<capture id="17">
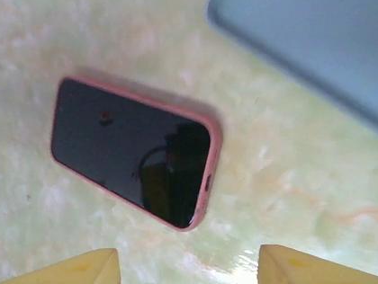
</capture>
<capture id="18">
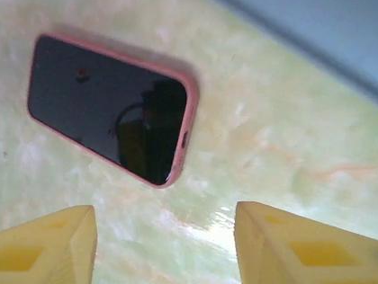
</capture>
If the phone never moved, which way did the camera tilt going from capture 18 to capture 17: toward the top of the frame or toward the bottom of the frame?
toward the top of the frame
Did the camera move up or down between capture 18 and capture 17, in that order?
up
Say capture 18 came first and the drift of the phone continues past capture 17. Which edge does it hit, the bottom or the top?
the bottom
